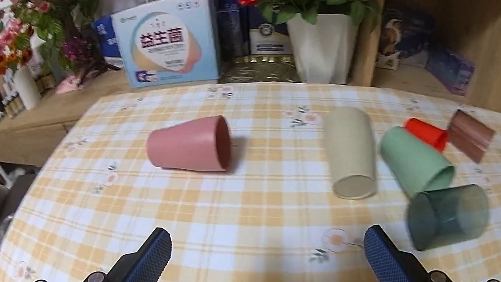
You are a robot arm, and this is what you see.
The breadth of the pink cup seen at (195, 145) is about 62 mm.
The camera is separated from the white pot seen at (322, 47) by 450 mm.
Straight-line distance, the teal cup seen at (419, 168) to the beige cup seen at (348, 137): 95 mm.
